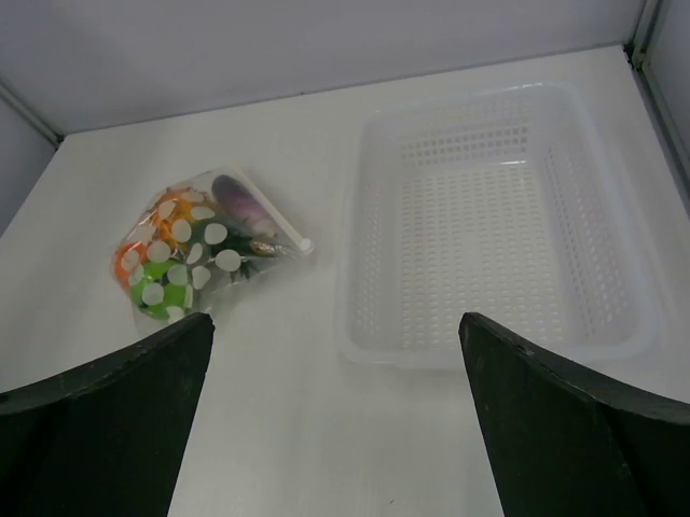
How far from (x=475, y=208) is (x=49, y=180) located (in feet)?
2.799

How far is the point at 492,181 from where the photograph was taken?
56.4 centimetres

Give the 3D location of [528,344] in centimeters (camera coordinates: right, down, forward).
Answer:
(4.8, 2.2, 11.0)

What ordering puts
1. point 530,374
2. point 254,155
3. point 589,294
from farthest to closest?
point 254,155
point 589,294
point 530,374

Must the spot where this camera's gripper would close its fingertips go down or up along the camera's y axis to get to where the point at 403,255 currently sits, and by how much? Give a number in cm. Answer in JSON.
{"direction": "up", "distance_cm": 2.8}

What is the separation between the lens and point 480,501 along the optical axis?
14.82 inches

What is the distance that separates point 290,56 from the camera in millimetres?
753

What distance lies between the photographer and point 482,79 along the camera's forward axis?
69.0 centimetres

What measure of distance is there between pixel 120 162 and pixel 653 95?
0.923 meters

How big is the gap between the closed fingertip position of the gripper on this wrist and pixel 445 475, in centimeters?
32.2

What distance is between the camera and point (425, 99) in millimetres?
541

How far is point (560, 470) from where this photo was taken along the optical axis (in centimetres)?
8.2

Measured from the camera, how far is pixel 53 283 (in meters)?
0.689

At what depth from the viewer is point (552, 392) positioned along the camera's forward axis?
8.4 cm

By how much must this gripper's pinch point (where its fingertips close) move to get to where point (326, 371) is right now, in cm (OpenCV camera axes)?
(-1.8, 10.4, 33.4)

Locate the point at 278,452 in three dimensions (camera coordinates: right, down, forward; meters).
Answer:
(-0.070, 0.203, 0.447)

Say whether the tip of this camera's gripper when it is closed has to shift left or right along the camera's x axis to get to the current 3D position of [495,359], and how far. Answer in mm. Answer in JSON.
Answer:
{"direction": "right", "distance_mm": 45}

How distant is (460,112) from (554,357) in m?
0.494

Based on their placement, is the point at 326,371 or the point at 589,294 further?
the point at 326,371

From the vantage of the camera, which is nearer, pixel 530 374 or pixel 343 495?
pixel 530 374

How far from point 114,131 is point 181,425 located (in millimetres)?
960

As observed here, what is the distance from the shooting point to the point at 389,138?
566mm

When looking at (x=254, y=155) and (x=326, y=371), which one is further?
(x=254, y=155)

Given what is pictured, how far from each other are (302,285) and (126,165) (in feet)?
1.667

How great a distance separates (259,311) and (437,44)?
53.0 centimetres

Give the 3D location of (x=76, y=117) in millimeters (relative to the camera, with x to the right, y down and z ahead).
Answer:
(-602, -323, 934)

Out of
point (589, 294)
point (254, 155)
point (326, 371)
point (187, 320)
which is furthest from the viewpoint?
point (254, 155)
